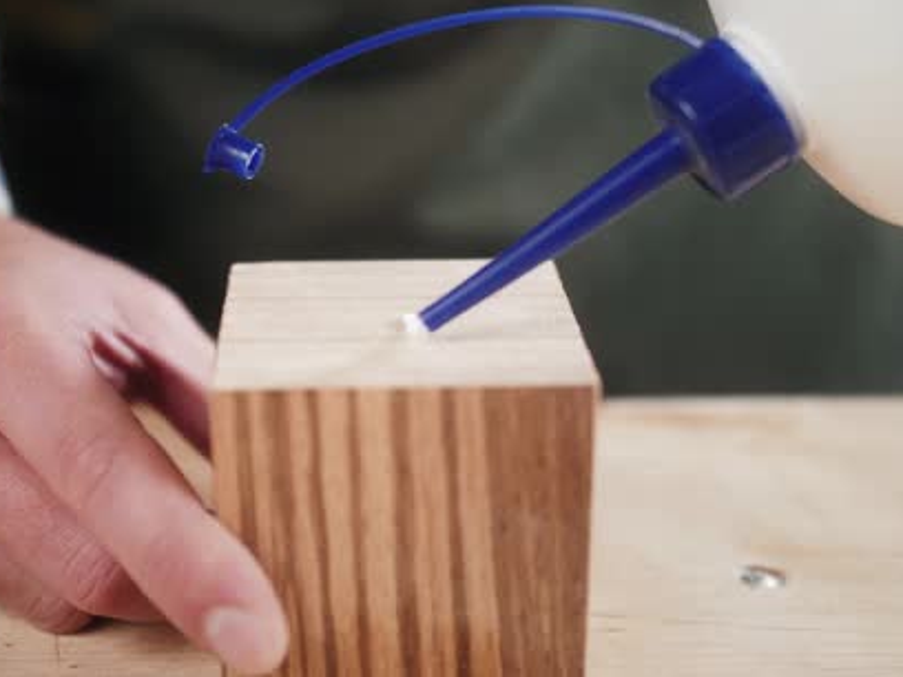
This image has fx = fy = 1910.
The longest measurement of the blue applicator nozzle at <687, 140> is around 13.0 cm.
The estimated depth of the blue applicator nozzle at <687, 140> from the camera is 42.3 cm.
